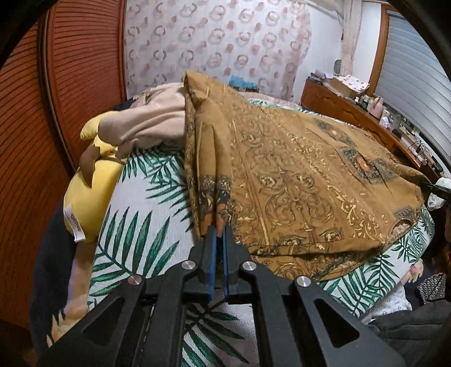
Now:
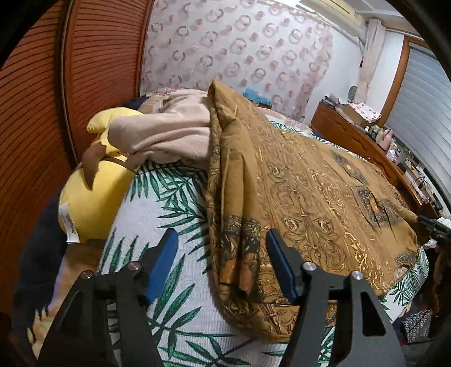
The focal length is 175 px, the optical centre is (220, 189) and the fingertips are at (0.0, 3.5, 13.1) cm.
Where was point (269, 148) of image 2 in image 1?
[244, 119]
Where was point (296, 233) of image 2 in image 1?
[274, 188]
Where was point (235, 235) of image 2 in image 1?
[211, 192]
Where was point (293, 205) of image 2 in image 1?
[269, 164]
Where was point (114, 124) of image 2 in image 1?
[102, 123]
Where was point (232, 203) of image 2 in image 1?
[206, 166]
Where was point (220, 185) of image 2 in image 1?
[195, 154]
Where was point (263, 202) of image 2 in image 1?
[238, 164]
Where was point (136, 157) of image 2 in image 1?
[124, 147]
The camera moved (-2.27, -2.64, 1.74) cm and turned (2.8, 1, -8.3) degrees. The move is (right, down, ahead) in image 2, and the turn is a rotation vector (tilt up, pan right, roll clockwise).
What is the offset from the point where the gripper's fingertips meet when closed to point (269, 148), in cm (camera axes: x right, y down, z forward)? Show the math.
In image 1: (244, 119)
Lens distortion: small
With the camera's turn undone = (244, 119) rotated by (-2.8, -1, 8.3) degrees = (250, 133)
Disparity in x = 250 - 269 = -19 px
Pixels from centre = 250 - 220 = 30 px
Depth = (focal length · move right - pixels from centre · move ahead) / disparity = (175 · (-2.27) - 30 · 1.74) / (-19) = (-397.25 - 52.2) / (-19) = -449.45 / (-19) = 23.7 cm
Right of the camera ≈ 7.0 cm
Down from the camera ≈ -5.9 cm
From the fingertips = (right, down, depth) - fingertips = (7.0, -5.9, 23.7) - (0.0, 3.5, 13.1) = (7.0, -9.4, 10.6) cm
Is that point where the fingertips would close? no
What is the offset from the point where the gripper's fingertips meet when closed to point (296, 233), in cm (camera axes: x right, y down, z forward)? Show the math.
In image 1: (274, 188)
Lens distortion: too large to triangulate
Estimated depth ≈ 14.9 cm
Right of the camera ≈ 7.1 cm
Down from the camera ≈ 4.1 cm
From the fingertips = (right, down, depth) - fingertips = (7.1, 4.1, 14.9) - (0.0, 3.5, 13.1) = (7.1, 0.6, 1.8) cm
Is that point where the fingertips would close? no
